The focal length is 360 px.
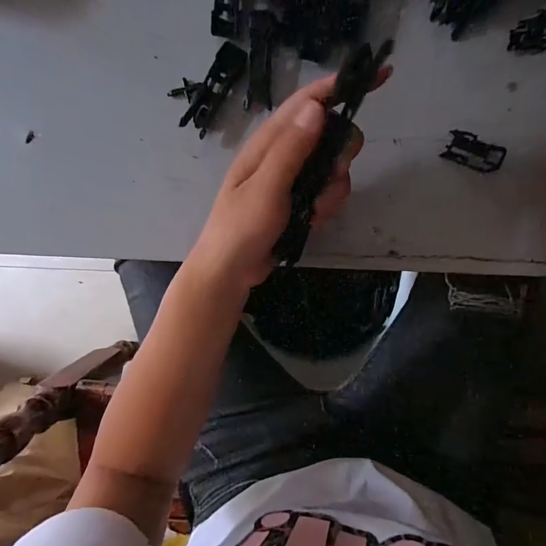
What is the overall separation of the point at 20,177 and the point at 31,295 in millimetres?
845

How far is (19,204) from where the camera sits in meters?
0.35

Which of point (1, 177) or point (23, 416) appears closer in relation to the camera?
point (1, 177)

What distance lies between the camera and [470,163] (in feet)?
0.85

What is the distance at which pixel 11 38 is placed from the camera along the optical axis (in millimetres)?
307

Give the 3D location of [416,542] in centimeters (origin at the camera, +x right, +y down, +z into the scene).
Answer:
(9.0, 16.9, 22.6)

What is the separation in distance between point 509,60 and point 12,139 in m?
0.41

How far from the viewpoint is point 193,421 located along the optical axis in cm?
22.8

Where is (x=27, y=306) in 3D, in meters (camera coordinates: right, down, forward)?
(-0.709, 0.097, 1.040)

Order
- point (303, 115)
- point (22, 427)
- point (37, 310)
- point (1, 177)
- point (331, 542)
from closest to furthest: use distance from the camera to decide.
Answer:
point (303, 115), point (331, 542), point (1, 177), point (22, 427), point (37, 310)

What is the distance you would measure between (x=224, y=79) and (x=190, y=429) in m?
0.24

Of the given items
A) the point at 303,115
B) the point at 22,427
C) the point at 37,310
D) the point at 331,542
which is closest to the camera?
the point at 303,115

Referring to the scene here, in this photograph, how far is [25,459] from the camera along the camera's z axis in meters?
0.72

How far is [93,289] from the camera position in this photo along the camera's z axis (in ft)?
3.60

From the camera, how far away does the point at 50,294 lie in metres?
1.04

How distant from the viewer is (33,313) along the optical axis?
1.04m

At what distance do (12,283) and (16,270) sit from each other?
53mm

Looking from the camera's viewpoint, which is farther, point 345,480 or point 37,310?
point 37,310

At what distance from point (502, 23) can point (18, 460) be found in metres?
0.97

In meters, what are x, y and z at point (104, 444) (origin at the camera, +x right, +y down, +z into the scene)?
(-0.120, 0.122, 0.255)

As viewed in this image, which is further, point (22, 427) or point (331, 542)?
point (22, 427)

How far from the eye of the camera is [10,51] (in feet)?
1.01

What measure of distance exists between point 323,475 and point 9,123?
424 mm
